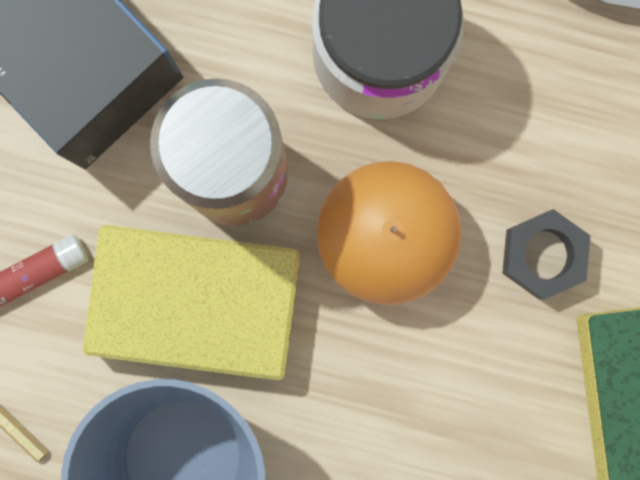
dist the can at <220, 151> to point <609, 224>: 23 centimeters.
closer one (the can at <220, 151>, the sponge at <191, 302>): The can.
lens-to-nut at <572, 245> distance: 64 centimeters.
point <303, 9> camera distance: 66 centimeters.
point <609, 224> depth (from camera): 66 centimeters.
range the sponge at <191, 302> to the nut at <572, 245>: 19 centimeters.
estimated depth of point <322, 227>: 61 centimeters.
d(point <322, 227>, point <422, 286>): 5 centimeters.
